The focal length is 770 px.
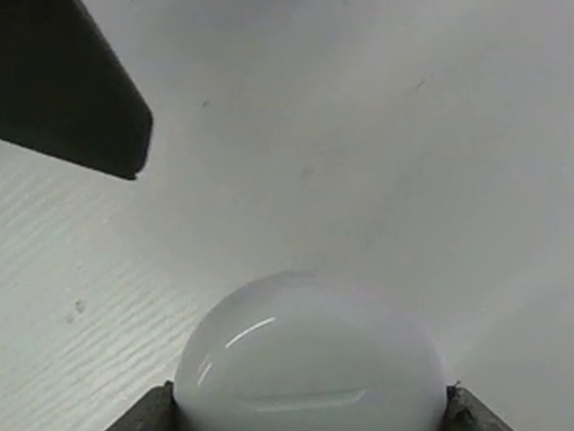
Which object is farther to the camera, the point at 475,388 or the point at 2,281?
the point at 2,281

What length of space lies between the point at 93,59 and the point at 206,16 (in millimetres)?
128

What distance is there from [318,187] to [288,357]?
135 mm

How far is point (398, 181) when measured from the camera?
249mm

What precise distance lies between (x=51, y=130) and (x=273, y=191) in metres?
0.110

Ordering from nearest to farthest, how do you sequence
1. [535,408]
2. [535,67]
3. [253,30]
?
[535,408], [535,67], [253,30]

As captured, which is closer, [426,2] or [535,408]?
[535,408]

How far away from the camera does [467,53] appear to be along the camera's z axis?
25.3cm

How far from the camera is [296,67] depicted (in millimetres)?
264

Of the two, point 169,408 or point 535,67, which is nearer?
point 169,408

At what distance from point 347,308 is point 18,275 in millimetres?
177

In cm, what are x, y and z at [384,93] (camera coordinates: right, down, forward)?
(3.2, -3.9, 25.6)

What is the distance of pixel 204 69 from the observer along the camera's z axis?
0.271 m

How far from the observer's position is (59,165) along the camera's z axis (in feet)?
0.903

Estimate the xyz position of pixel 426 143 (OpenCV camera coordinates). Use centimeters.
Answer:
(4.5, -2.3, 25.0)

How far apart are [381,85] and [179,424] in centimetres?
15.7

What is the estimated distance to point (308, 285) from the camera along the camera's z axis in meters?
0.131

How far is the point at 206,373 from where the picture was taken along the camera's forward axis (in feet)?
0.415

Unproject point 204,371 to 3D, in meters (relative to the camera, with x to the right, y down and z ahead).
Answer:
(-0.014, 0.026, 0.127)

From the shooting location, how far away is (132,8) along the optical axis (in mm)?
281

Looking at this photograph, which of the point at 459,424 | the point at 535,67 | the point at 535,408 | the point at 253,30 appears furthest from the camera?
the point at 253,30

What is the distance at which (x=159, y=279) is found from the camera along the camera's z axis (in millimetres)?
259

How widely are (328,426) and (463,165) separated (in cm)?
14.1
